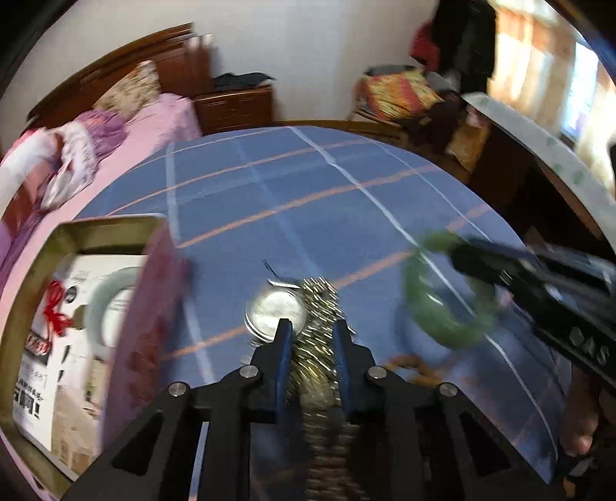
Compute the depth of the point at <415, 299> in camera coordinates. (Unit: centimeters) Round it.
10 centimeters
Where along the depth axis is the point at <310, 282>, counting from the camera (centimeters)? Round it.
16 centimeters
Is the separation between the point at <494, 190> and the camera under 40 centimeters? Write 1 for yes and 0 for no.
0
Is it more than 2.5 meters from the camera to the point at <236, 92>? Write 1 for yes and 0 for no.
0
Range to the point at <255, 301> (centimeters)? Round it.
14 centimeters
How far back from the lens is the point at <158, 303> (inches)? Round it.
5 inches
